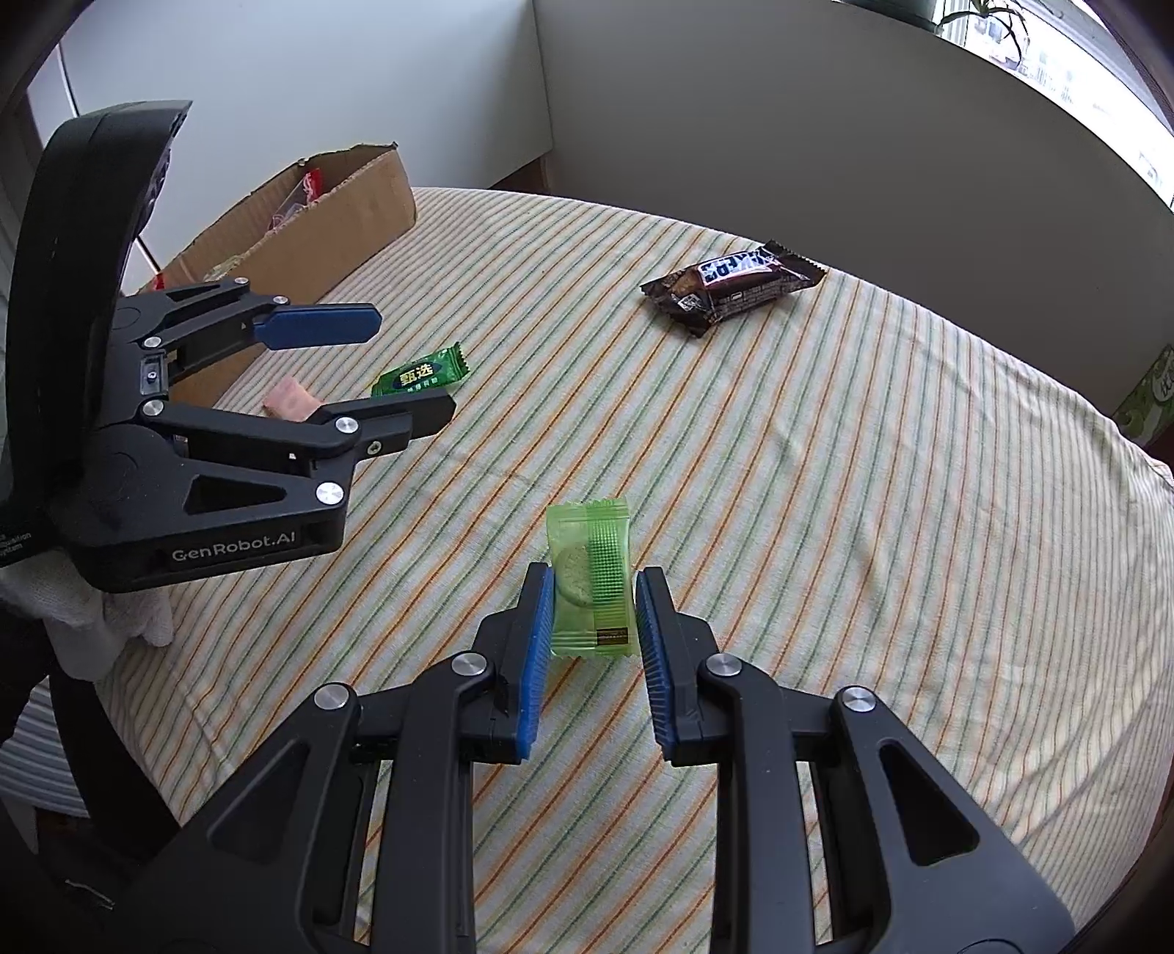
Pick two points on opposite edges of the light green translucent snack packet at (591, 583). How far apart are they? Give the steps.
True size ≈ 4.5 cm
Endpoints: (587, 501), (595, 654)
Size in the image = sqrt((595 - 587)^2 + (654 - 501)^2) = 153 px
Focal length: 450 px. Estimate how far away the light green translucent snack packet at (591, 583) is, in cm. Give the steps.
Depth = focal length * true size / size in the image = 450 * 4.5 / 153 = 13.2 cm
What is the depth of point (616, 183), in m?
0.65
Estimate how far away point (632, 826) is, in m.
0.10
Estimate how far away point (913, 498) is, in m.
0.14
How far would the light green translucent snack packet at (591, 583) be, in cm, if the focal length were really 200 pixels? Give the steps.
Depth = focal length * true size / size in the image = 200 * 4.5 / 153 = 5.9 cm
